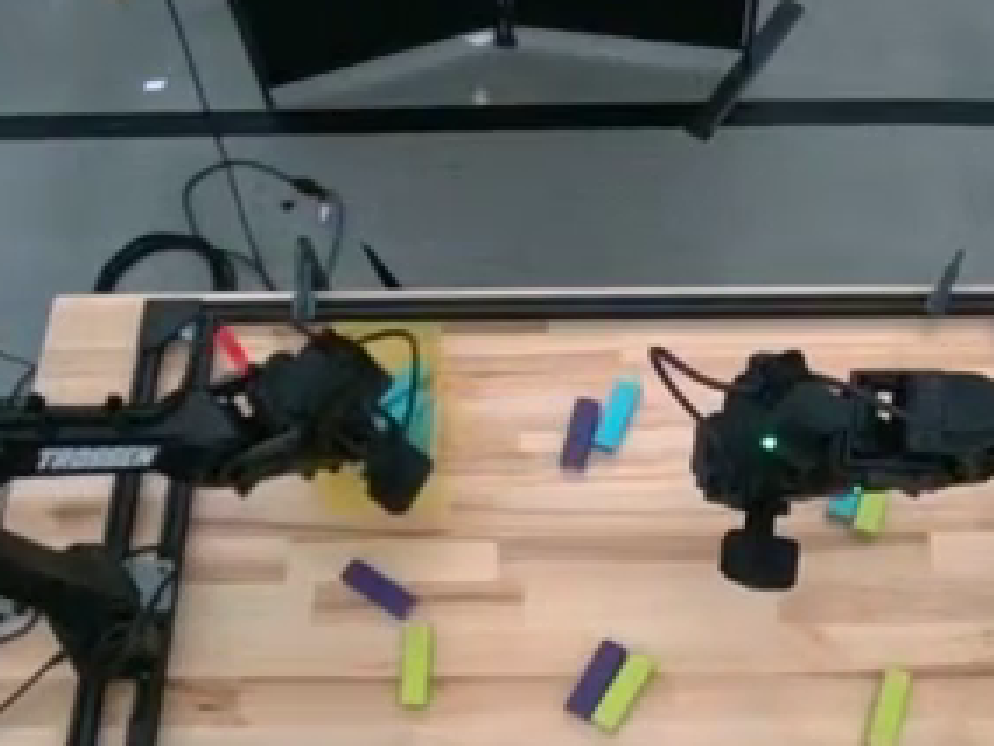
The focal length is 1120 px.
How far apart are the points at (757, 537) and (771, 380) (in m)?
0.154
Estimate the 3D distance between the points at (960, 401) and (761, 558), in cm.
20.8
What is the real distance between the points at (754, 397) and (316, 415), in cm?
35.8
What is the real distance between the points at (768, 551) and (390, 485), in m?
0.350
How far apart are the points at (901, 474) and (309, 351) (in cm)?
45.8
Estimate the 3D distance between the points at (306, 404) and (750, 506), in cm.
36.4
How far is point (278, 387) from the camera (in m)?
0.891
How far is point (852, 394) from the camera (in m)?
0.777
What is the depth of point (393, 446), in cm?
100.1
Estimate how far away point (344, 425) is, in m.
0.969
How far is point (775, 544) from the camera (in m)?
0.879
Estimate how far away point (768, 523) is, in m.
0.885
